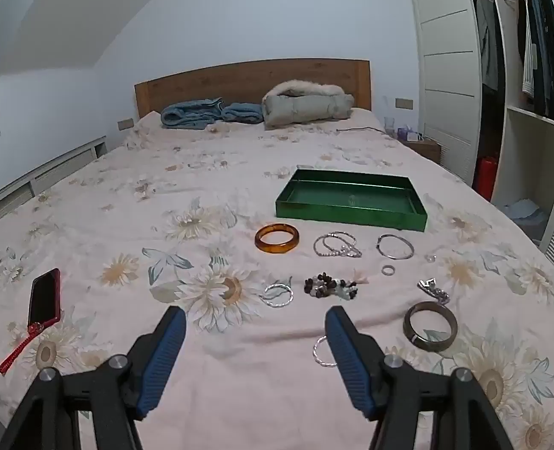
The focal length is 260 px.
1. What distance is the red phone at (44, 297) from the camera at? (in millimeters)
316 millimeters
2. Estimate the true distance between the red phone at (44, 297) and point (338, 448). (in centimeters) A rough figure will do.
50 centimeters
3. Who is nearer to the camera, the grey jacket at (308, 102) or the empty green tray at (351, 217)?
the empty green tray
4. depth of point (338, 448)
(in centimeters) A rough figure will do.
16 centimeters
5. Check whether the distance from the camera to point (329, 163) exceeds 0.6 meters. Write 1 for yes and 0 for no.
1
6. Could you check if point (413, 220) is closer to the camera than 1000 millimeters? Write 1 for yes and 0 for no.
1
